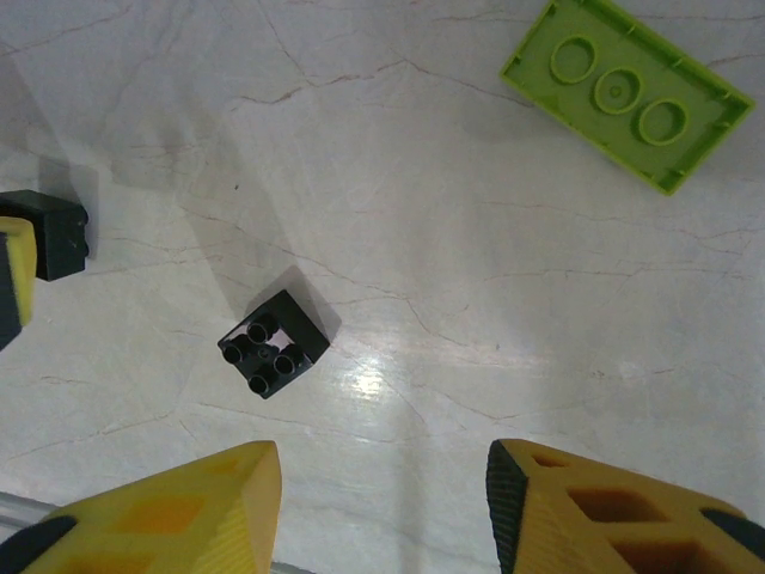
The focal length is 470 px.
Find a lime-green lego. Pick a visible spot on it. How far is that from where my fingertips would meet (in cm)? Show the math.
Where the fingertips would meet: at (384, 465), depth ~ 9.3 cm
Lime-green lego: at (625, 89), depth ~ 14.0 cm
Forward = object depth - fingertip depth = 14.0 - 9.3 = 4.7 cm
Right of the fingertips ~ 7.3 cm
Down from the fingertips ~ -9.5 cm
Total distance = sqrt(forward**2 + right**2 + down**2) = sqrt(4.7**2 + 7.3**2 + (-9.5)**2) = 12.9 cm
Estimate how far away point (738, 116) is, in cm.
13.1
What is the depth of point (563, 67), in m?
0.142
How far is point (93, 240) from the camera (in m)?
0.219
